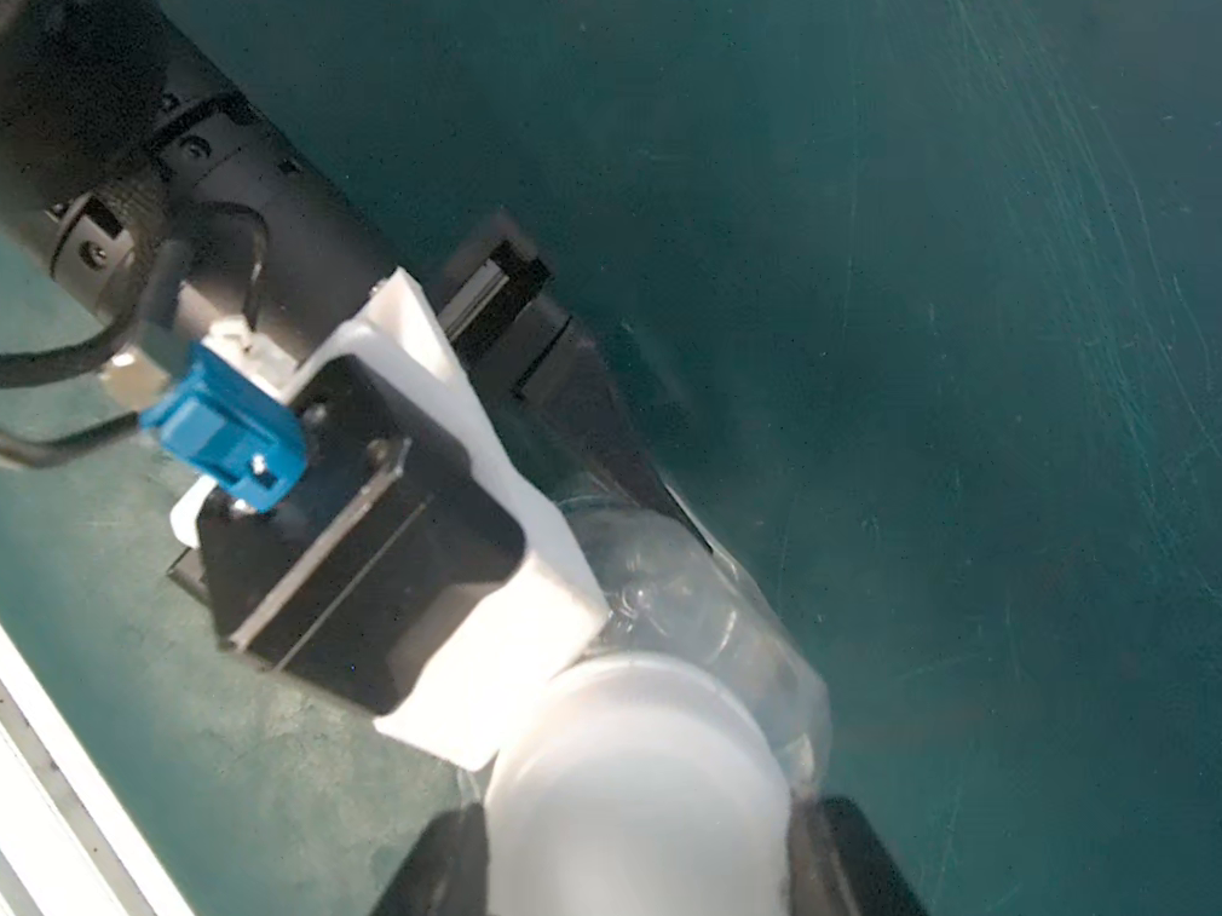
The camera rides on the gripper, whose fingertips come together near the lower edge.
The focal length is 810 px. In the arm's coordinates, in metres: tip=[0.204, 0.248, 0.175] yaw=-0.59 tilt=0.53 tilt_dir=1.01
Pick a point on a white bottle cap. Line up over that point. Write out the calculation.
White bottle cap: at (635, 794)
Going straight down, the gripper lands at: (622, 838)
Gap right in the image ≈ 0.002 m
Gap up in the image ≈ 0.005 m
Image right, in the arm's axes = (cos(yaw), sin(yaw)) = (cos(-0.59), sin(-0.59)) = (0.831, -0.556)
Image up, in the arm's axes = (-sin(yaw), cos(yaw)) = (0.556, 0.831)
Move = gap right × image right + gap up × image up = 0.002 × (0.831, -0.556) + 0.005 × (0.556, 0.831) = (0.004, 0.003) m
New position = tip + move = (0.204, 0.248) + (0.004, 0.003) = (0.208, 0.251) m
Length of the move = √(0.004² + 0.003²) = 0.005 m
Lined up before moving (within 0.02 m)? 0.005 < 0.02, so yes
